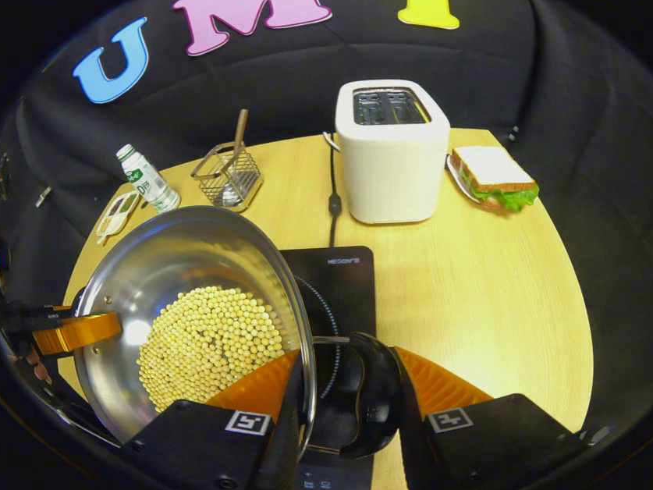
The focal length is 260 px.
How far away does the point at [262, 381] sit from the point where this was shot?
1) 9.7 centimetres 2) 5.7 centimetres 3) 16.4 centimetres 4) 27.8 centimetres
1
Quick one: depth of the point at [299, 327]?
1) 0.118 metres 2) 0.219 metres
1
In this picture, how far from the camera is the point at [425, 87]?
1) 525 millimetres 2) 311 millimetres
1
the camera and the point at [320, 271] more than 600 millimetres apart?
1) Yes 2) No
2
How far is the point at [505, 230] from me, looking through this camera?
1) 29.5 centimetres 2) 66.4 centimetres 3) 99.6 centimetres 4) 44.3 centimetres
1
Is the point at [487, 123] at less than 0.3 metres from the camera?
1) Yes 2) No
2
